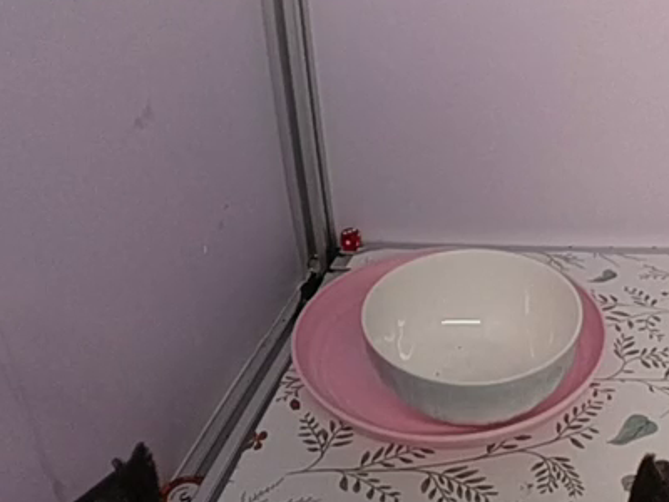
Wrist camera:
(1) Guess how far the bowl at column 470, row 328 is from the lens.
[A] 4.4 inches [B] 7.5 inches [C] 13.0 inches [D] 2.5 inches
Solution: [C]
(2) Guess how far point column 418, row 52 is from the lens.
[A] 17.8 inches [B] 6.2 inches [C] 10.5 inches [D] 30.2 inches
Solution: [A]
(3) Guess how far the pink plate at column 342, row 379 is from the lens.
[A] 4.0 inches [B] 7.2 inches [C] 13.2 inches
Solution: [C]
